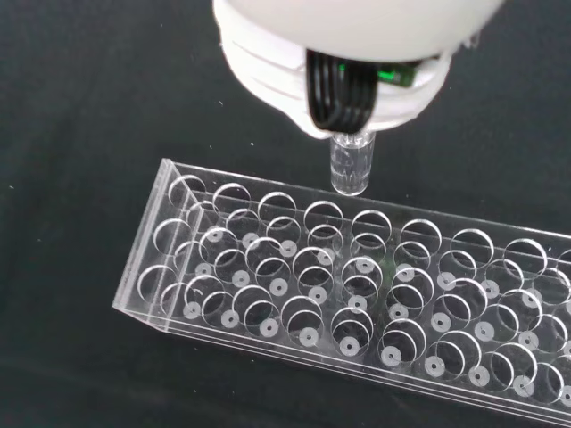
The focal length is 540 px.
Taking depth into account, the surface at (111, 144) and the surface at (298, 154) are 0.13 m apart.
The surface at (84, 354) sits 0.33 m from the camera.
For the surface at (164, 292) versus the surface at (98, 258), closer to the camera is the surface at (164, 292).
